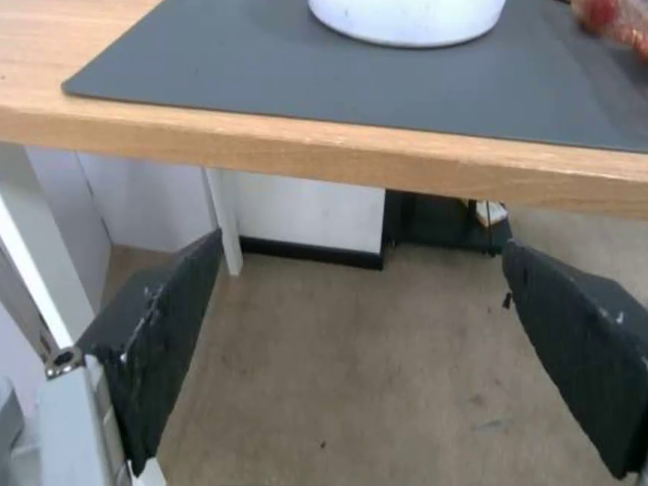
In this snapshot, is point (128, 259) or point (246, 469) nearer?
point (246, 469)

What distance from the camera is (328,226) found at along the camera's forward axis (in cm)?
119.3

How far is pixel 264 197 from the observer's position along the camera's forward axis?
3.855 feet

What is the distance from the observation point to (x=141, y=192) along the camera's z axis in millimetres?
1172

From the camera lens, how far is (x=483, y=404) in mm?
950

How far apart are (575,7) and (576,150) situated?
0.652 ft

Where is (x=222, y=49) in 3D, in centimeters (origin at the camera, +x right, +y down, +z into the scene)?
(-9.0, -12.9, 32.8)

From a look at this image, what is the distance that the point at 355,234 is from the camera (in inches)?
46.92

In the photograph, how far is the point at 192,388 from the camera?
998mm

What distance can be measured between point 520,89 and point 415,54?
8.8 centimetres

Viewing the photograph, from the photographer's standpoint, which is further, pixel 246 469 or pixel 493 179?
pixel 246 469

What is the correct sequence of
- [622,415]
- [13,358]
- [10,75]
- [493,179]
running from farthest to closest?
[13,358], [10,75], [493,179], [622,415]

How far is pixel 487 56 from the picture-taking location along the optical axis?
314mm

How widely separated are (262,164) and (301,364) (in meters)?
0.82

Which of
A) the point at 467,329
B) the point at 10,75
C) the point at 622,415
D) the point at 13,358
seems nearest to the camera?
the point at 622,415

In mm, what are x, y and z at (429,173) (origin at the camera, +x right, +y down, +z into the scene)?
(72, -36, 247)

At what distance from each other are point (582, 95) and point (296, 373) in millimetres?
866

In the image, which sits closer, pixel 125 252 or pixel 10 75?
pixel 10 75

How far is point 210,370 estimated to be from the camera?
102.9 cm

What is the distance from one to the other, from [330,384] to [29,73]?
83.3 cm

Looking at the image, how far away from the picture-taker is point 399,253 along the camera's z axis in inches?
50.08

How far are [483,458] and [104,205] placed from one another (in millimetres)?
1271

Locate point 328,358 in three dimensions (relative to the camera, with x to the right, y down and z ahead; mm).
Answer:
(14, 248, 1039)
